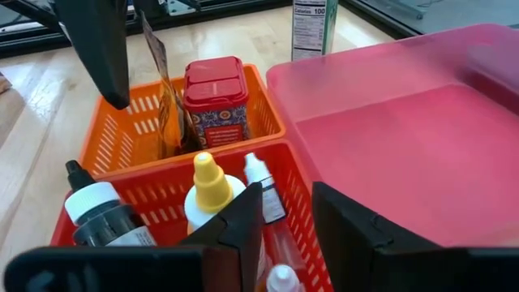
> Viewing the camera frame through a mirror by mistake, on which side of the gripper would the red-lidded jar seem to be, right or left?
right
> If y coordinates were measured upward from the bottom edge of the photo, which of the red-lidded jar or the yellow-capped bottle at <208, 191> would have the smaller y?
the yellow-capped bottle
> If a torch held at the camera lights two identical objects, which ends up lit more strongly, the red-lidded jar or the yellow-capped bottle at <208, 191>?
the yellow-capped bottle
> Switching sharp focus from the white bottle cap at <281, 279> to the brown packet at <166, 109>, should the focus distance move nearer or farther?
farther
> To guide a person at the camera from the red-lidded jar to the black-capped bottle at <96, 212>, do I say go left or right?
left
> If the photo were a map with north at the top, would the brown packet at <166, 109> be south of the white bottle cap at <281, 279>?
no
